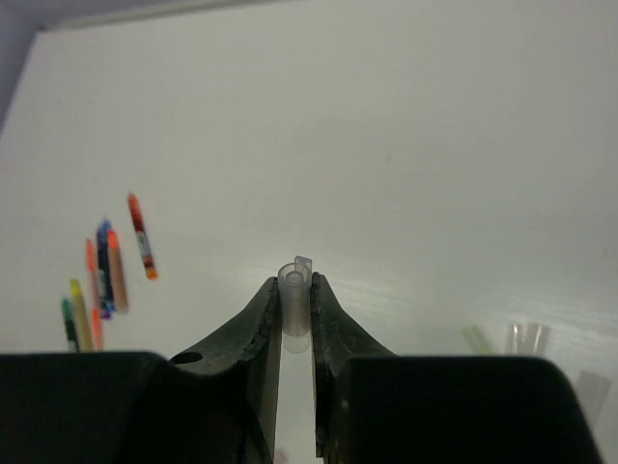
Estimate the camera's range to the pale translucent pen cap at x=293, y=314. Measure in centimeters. 14.0 cm
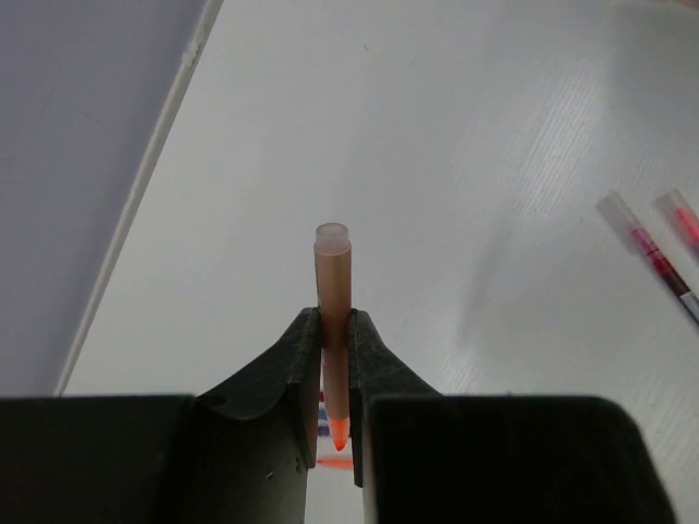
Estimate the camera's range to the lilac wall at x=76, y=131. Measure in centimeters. 41.4 cm
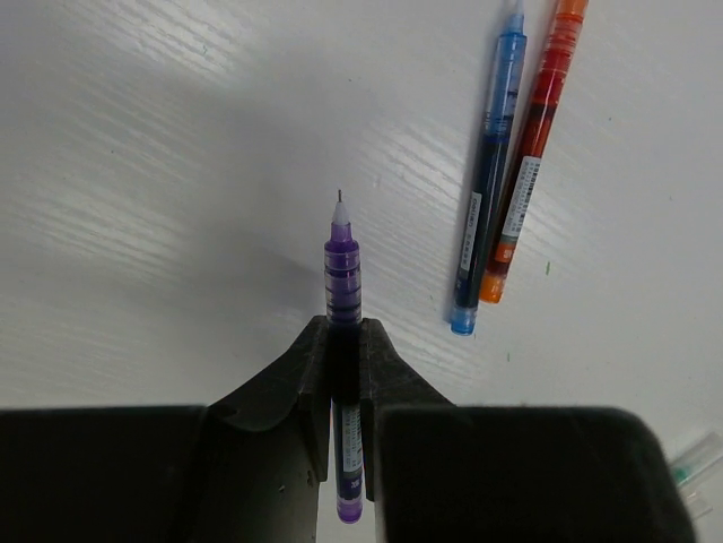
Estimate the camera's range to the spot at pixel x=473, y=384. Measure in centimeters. 20.0 cm
